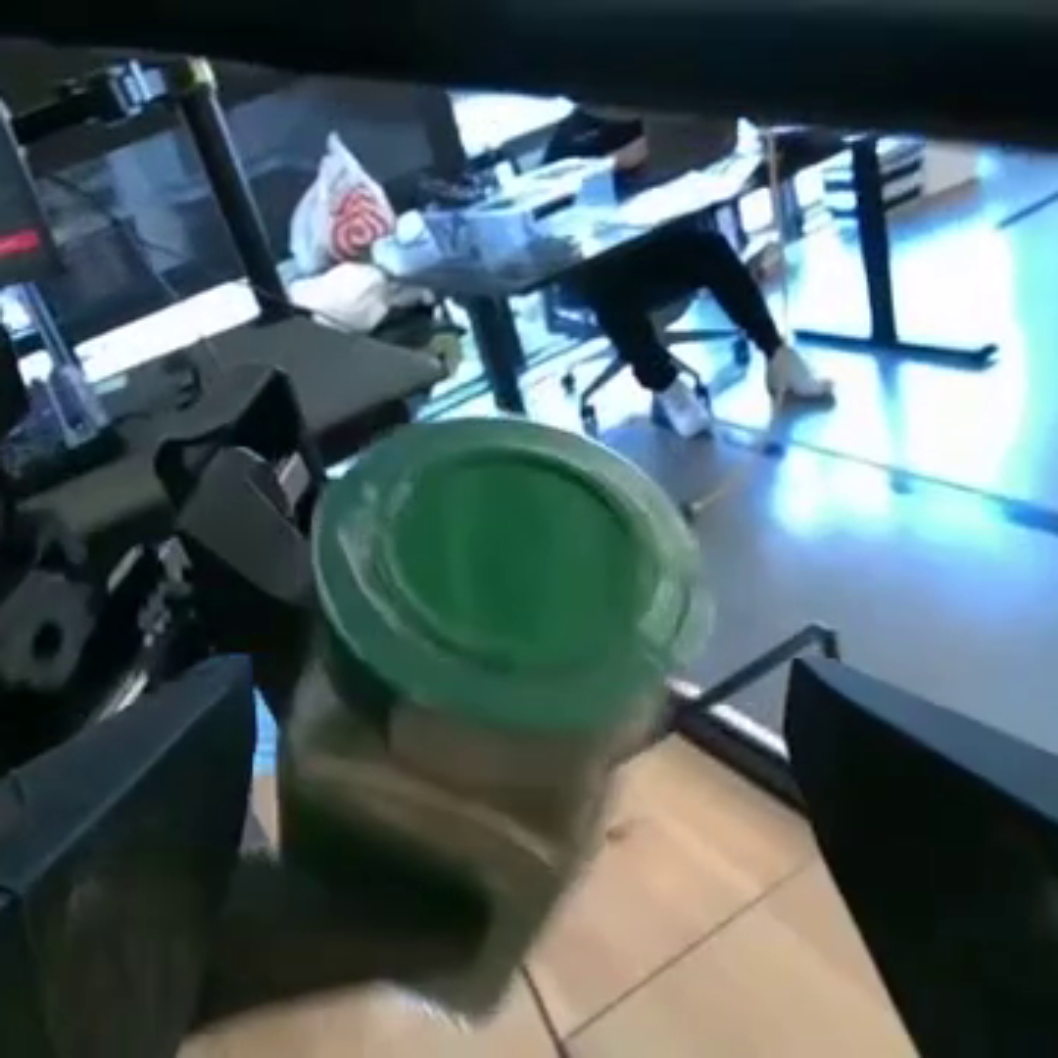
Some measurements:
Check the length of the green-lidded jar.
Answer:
6.6 cm
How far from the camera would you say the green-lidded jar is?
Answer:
10.9 cm
